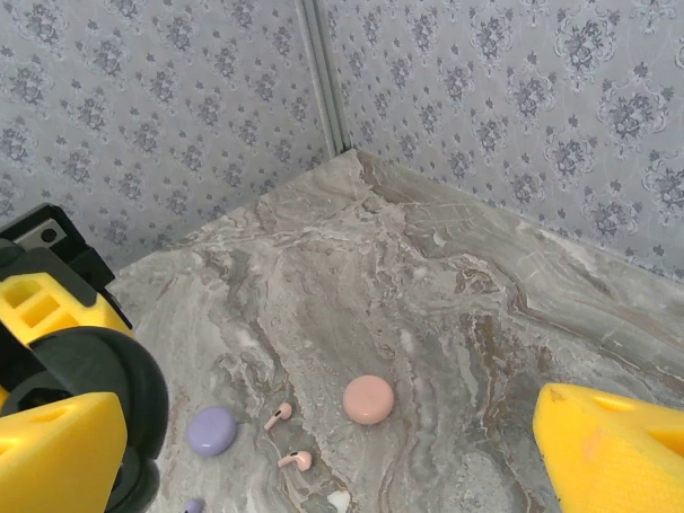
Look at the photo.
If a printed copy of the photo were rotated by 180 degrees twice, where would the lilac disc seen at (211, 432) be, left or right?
left
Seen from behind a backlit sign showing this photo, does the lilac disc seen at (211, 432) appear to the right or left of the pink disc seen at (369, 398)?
right
